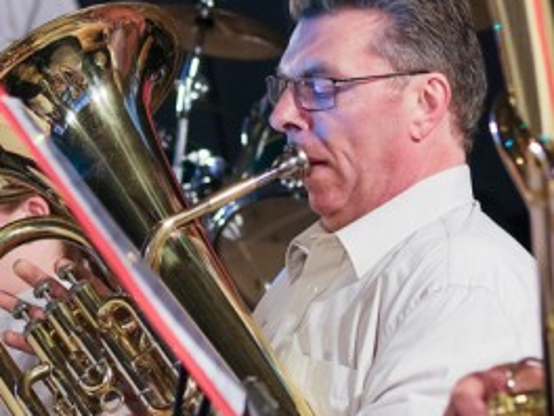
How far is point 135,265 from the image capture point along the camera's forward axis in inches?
60.5

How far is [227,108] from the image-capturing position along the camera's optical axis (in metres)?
5.33

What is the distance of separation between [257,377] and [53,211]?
1.95ft

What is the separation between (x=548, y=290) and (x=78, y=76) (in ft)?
3.96

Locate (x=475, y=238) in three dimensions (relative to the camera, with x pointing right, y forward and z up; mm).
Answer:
(266, 2361, -41)

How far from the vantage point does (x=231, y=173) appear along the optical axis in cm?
434

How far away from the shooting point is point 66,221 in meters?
2.59

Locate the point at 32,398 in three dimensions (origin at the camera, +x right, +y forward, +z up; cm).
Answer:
(-35, 255, -27)

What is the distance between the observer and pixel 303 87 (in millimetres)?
2617

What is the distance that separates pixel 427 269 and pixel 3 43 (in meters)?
3.14

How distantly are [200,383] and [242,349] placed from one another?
804mm

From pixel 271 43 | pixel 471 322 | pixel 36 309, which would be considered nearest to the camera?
pixel 471 322

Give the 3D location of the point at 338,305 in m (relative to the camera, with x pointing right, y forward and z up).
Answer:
(0.09, 2.46, -0.14)

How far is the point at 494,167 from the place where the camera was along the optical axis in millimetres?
4664

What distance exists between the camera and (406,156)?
258cm

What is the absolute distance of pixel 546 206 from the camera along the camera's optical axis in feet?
5.03

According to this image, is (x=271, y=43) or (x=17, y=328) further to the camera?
(x=271, y=43)

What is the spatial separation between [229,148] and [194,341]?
379 cm

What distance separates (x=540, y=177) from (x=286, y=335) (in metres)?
1.03

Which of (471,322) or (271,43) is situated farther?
(271,43)

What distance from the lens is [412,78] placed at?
8.51ft

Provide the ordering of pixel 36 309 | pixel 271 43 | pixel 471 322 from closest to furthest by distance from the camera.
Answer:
pixel 471 322 < pixel 36 309 < pixel 271 43

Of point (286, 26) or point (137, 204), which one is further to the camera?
point (286, 26)
